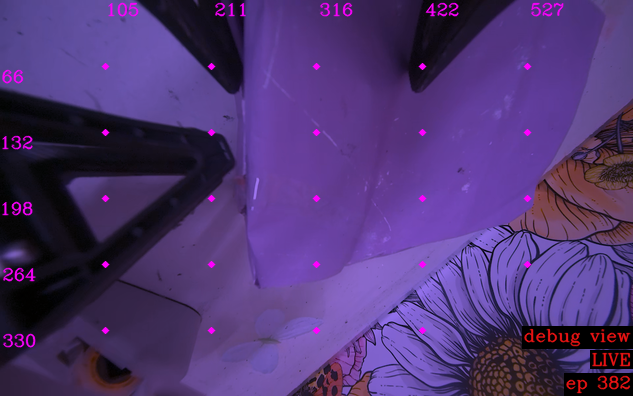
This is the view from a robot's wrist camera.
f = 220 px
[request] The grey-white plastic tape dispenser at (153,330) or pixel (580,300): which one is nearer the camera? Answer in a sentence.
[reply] When the grey-white plastic tape dispenser at (153,330) and pixel (580,300) are compared by distance to the camera, the closer is the grey-white plastic tape dispenser at (153,330).
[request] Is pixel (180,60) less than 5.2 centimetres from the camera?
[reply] No
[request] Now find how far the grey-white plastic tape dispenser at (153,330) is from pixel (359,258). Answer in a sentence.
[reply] The vector from pixel (359,258) to the grey-white plastic tape dispenser at (153,330) has a length of 16.8 centimetres.
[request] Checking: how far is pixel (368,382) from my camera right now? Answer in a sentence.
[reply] Relative to the camera, pixel (368,382) sits at a depth of 32.2 centimetres.
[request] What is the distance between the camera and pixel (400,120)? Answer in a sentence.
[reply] The distance between the camera and pixel (400,120) comes out to 10.3 centimetres.
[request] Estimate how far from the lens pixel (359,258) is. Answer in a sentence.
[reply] The range from the camera to pixel (359,258) is 13.2 centimetres.
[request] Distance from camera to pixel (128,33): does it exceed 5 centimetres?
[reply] Yes
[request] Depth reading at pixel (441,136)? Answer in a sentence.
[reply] In this image, the depth of pixel (441,136) is roughly 11.3 centimetres.
